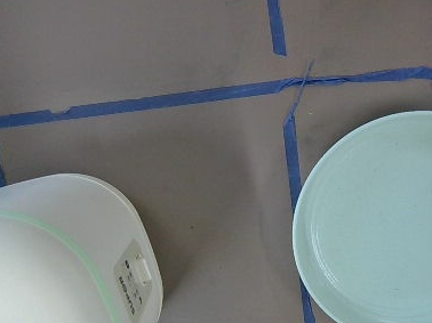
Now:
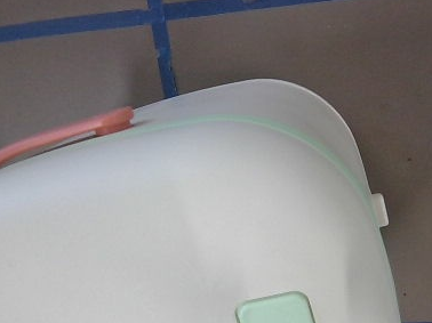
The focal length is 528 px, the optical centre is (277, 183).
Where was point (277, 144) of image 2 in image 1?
[15, 230]
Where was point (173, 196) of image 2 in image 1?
out of view
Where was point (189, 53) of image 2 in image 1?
[13, 153]
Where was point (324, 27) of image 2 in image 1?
[115, 132]
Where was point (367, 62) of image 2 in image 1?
[151, 156]
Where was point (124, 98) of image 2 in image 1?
out of view
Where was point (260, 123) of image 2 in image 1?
[8, 217]
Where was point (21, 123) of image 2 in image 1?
out of view
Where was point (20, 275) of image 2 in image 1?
out of view
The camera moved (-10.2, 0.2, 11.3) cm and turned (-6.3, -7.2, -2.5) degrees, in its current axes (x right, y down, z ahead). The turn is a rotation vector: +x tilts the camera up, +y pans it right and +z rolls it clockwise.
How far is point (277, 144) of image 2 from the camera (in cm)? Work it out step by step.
Match in image 1: (15, 230)
Lens distortion: small
Corrected for the turn = (15, 230) rotated by (6.3, 7.2, 2.5) degrees = (93, 161)
Disparity in x = 93 - 277 = -184 px
Pixels from centre = 93 - 277 = -184 px
Depth = (focal length * move right - pixels from centre * move ahead) / disparity = (528 * (-10.2) - (-184) * 11.3) / (-184) = (-5385.6 - (-2079.2)) / (-184) = -3306.4 / (-184) = 18.0 cm
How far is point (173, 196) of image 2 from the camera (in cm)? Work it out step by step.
Match in image 1: out of view, so can't triangulate
Depth: about 17.1 cm
